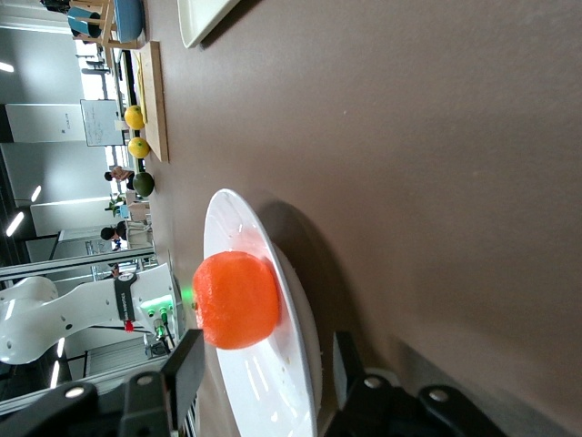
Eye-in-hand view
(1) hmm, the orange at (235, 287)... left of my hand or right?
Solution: Left.
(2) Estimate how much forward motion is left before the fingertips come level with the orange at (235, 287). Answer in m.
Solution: 0.084 m.
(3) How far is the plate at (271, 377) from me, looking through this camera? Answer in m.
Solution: 0.298 m.
